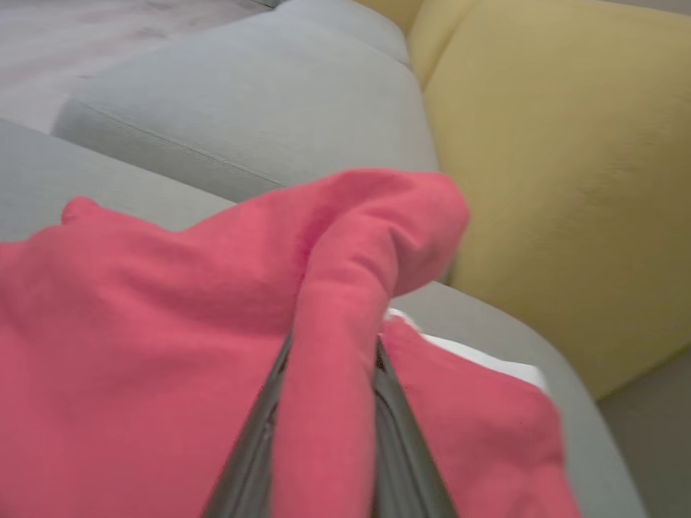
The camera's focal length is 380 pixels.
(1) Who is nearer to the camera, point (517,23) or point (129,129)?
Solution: Point (129,129)
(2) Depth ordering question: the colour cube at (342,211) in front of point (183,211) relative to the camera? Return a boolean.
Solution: Colour cube not found
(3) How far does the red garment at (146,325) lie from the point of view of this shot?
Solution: Around 10.4 centimeters
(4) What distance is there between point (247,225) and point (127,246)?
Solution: Around 4.1 centimeters
